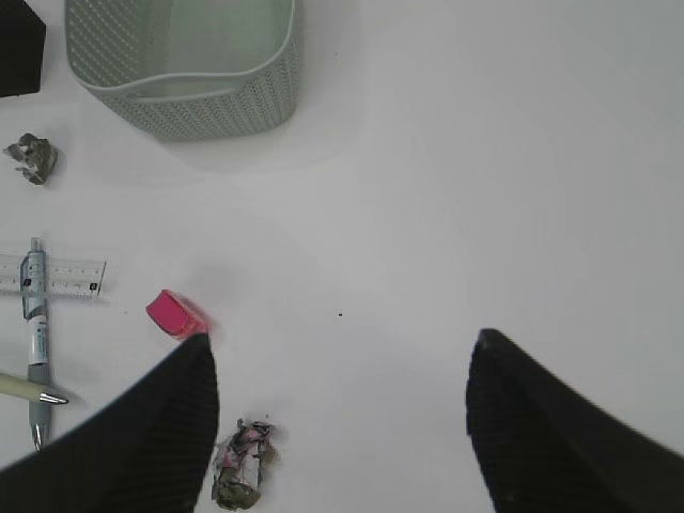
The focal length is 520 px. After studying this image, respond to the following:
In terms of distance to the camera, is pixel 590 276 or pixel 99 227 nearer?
pixel 590 276

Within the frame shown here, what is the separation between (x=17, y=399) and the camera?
14.27 inches

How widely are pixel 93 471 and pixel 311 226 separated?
0.320 meters

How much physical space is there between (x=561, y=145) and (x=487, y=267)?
4.33 inches

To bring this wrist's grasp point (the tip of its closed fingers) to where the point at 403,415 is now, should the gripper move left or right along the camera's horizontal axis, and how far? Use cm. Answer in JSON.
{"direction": "right", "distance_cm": 4.0}

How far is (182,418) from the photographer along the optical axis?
0.312ft

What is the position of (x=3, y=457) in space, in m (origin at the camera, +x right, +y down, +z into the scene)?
(-0.227, 0.148, 0.351)

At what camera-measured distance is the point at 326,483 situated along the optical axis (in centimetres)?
33.1

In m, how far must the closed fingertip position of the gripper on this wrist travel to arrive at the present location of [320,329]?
0.244

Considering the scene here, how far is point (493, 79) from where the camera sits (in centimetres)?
41.2

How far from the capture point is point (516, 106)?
15.87 inches

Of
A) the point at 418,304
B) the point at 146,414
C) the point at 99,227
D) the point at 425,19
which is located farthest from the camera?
the point at 425,19

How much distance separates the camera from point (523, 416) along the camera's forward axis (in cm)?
8.8

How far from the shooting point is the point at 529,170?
38.6cm

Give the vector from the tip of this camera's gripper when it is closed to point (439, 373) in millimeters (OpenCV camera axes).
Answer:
(64, 65, 225)

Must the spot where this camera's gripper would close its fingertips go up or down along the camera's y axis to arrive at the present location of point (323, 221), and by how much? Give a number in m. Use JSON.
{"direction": "up", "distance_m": 0.036}

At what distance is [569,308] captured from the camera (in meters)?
0.352

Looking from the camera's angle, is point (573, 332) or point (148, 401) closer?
point (148, 401)

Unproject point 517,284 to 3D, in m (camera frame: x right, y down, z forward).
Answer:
(0.119, 0.033, 0.360)

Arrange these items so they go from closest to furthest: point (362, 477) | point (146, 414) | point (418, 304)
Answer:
point (146, 414)
point (362, 477)
point (418, 304)

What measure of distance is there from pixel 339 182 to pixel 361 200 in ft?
0.075

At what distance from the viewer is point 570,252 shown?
1.194 ft

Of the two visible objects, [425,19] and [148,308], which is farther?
[425,19]

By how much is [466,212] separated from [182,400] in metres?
0.312

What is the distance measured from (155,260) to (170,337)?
2.32 inches

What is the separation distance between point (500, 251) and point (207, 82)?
8.96 inches

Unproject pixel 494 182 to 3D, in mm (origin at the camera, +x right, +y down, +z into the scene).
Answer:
(110, -40, 385)
